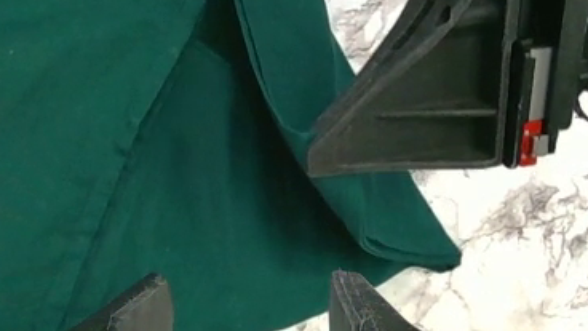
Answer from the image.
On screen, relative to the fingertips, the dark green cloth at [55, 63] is higher.
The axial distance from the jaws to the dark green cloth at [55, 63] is 6.2 inches.
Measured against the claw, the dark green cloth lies left.
